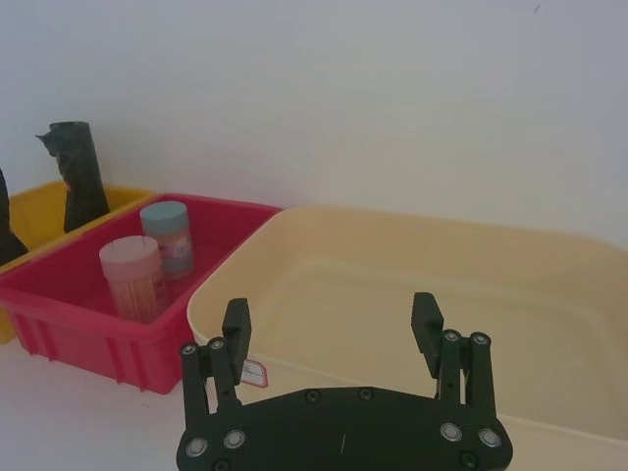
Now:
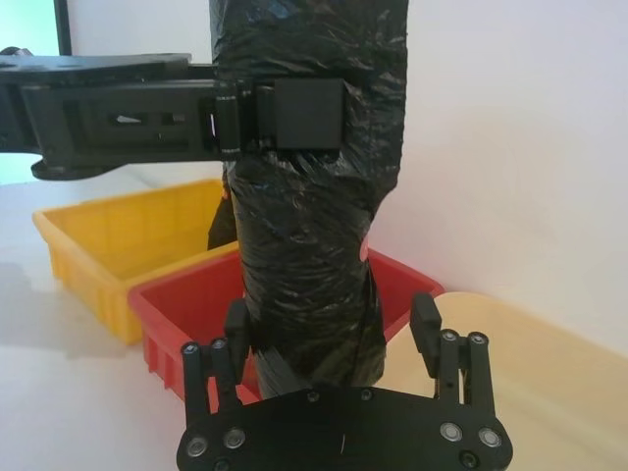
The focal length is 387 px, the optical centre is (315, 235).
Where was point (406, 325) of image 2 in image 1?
[248, 239]
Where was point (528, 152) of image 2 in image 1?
[306, 81]
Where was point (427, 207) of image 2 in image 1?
[250, 148]
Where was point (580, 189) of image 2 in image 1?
[348, 100]
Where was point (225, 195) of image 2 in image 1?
[68, 189]
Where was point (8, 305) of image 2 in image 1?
out of view
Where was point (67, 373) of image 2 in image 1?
out of view
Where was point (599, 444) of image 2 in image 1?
[415, 284]
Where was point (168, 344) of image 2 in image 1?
[34, 310]
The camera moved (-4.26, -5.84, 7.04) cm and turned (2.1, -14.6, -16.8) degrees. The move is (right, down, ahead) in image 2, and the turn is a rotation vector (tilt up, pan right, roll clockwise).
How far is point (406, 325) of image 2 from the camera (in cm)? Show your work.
Match in image 1: (248, 239)
Lens distortion: small
With the camera's turn undone = (248, 239) rotated by (-2.1, 14.6, 16.8) degrees = (346, 248)
Shift in y = 248 - 325 = -77 px
Pixels from centre = 248 - 235 = 13 px
Depth = (focal length * move down - pixels from centre * move ahead) / shift = (387 * (-5.84) - 13 * 7.04) / (-77) = (-2260.08 - 91.52) / (-77) = -2351.6 / (-77) = 30.5 cm
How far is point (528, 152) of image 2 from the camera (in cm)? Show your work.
Match in image 1: (306, 81)
Lens distortion: small
With the camera's turn undone = (306, 81) rotated by (-2.1, 14.6, 16.8) degrees = (449, 110)
Shift in x = 449 - 528 = -79 px
Pixels from centre = 449 - 315 = 134 px
Depth = (focal length * move right - pixels from centre * move ahead) / shift = (387 * (-4.26) - 134 * 7.04) / (-79) = (-1648.62 - 943.36) / (-79) = -2591.98 / (-79) = 32.8 cm
